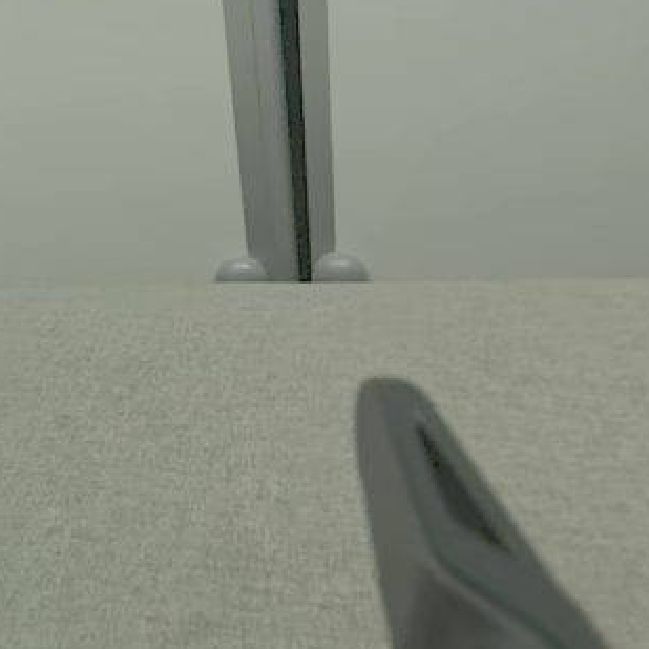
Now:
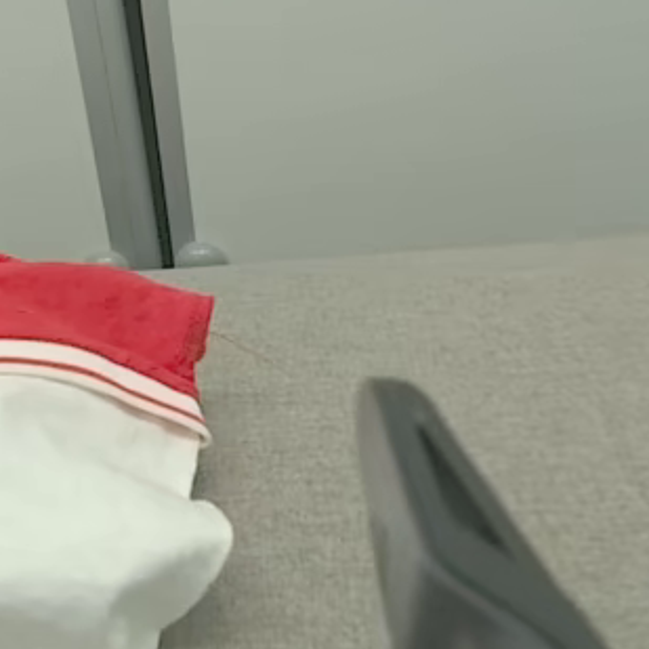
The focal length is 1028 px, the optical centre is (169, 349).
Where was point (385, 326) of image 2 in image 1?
[570, 362]
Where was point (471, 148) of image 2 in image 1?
[632, 172]
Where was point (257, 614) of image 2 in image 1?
out of view
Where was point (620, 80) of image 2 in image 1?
out of view
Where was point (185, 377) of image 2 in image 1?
hidden
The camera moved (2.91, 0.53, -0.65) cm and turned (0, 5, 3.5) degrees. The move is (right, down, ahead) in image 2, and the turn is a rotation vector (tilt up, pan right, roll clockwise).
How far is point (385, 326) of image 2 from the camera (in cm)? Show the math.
Match in image 1: (570, 362)
Lens distortion: small
Corrected for the turn = (570, 362) rotated by (0, -5, -3.5) degrees = (470, 341)
Shift in x = 470 - 385 = 85 px
Pixels from centre = 470 - 169 = 301 px
Depth = (focal length * move right - pixels from centre * move ahead) / shift = (1028 * 2.91 - 301 * (-0.65)) / 85 = (2991.48 - (-195.65)) / 85 = 3187.13 / 85 = 37.5 cm
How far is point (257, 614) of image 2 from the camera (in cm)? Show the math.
Match in image 1: out of view, so can't triangulate
Depth: about 25.0 cm
